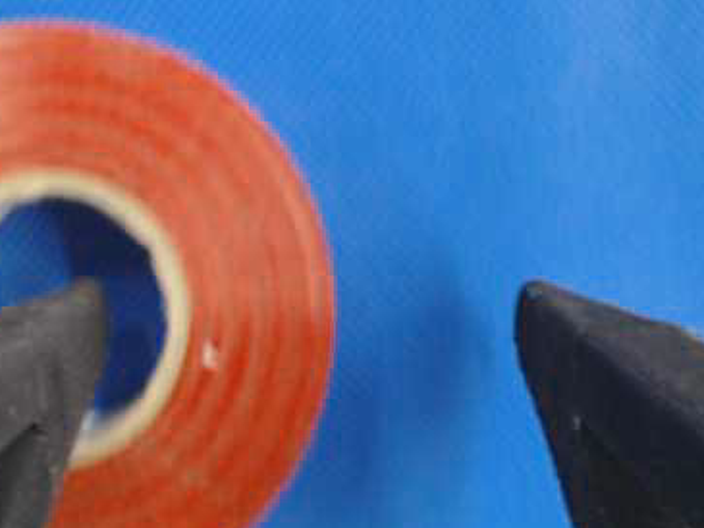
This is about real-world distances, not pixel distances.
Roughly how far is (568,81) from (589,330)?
0.175 ft

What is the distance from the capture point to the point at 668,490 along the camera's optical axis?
112 mm

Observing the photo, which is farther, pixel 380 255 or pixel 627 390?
pixel 380 255

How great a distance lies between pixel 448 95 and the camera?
0.582ft

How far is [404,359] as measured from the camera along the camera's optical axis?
0.18m

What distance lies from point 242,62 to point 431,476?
6.6 centimetres

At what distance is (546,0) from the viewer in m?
0.18

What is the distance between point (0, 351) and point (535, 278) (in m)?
0.08

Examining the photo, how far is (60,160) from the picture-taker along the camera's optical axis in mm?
152

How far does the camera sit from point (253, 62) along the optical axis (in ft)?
0.57

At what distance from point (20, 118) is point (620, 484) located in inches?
3.32

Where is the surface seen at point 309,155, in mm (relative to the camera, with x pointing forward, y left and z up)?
(175, 6, 16)

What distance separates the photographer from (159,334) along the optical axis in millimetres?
175

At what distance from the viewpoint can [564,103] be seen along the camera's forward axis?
0.585 feet

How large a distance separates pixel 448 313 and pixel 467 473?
0.02 meters

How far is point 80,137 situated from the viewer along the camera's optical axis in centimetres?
15.3

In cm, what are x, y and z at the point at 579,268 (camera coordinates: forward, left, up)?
(17.9, -3.3, -0.1)

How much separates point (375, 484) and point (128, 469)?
41mm

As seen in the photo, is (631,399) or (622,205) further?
(622,205)

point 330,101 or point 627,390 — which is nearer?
point 627,390

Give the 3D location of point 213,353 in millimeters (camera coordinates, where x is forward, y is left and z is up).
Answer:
(155, 18, -11)
